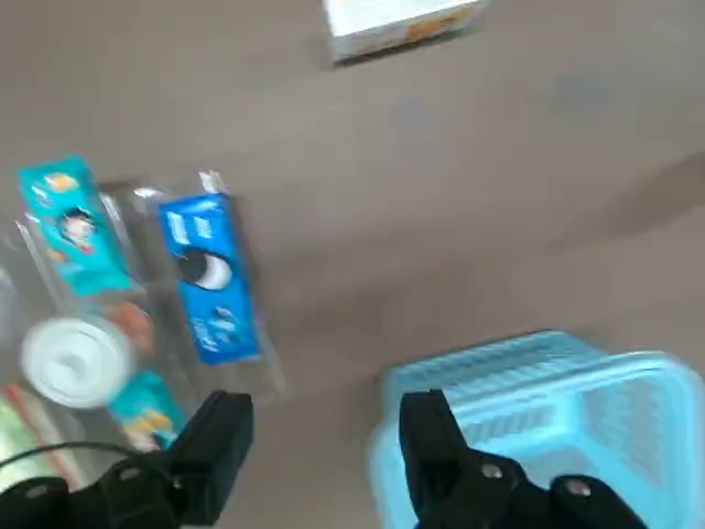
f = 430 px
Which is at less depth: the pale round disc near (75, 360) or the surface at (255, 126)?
the pale round disc near (75, 360)
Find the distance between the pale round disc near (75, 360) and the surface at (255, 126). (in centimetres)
30.3 cm
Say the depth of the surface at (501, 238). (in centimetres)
54.6 cm
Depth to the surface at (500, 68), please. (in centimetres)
50.3 cm
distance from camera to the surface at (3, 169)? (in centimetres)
47.5 cm
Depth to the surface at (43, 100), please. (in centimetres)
46.6 cm
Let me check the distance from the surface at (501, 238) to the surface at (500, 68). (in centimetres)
20.4 cm
